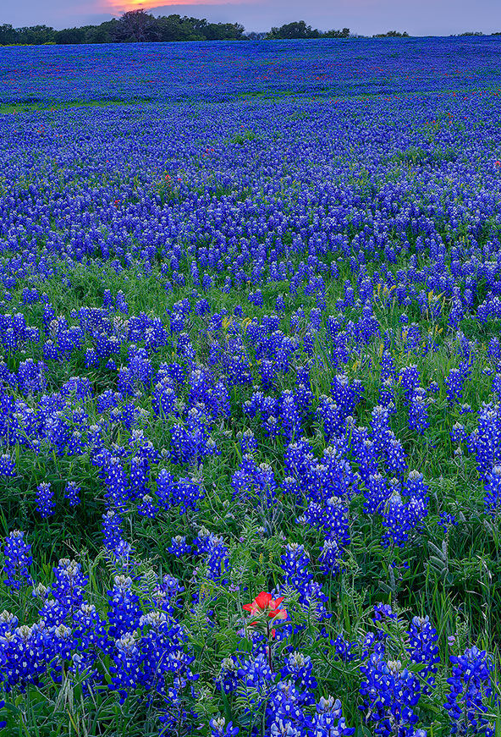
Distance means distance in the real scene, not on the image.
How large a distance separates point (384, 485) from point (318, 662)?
4.07 feet

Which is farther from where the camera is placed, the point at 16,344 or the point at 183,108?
the point at 183,108

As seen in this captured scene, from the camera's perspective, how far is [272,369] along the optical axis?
18.0 feet

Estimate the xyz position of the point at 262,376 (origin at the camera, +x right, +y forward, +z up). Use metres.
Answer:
(0.10, 5.55, -0.08)

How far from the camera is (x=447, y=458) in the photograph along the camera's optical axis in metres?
4.35

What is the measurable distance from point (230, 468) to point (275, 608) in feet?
7.09

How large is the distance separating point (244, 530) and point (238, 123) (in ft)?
67.6

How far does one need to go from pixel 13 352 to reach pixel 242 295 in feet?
9.95

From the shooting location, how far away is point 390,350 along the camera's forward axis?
6.34m

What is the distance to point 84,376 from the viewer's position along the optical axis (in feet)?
19.9

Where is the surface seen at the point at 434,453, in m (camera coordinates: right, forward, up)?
(1.22, 4.34, -0.56)

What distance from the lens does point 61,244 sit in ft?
34.4

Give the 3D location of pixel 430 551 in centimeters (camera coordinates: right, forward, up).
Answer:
(97, 350, -99)

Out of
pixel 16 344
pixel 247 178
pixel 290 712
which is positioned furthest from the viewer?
pixel 247 178

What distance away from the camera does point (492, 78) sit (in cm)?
3188

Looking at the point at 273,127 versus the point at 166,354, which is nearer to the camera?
the point at 166,354

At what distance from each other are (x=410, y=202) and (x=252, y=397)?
7.99 m

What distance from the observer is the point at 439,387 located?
5230 millimetres

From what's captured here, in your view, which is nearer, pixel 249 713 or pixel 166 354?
pixel 249 713

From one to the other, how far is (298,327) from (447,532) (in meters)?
3.55

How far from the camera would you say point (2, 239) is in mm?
11388

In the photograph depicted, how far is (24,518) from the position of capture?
4.00 meters

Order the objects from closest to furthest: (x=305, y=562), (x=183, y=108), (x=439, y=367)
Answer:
(x=305, y=562)
(x=439, y=367)
(x=183, y=108)
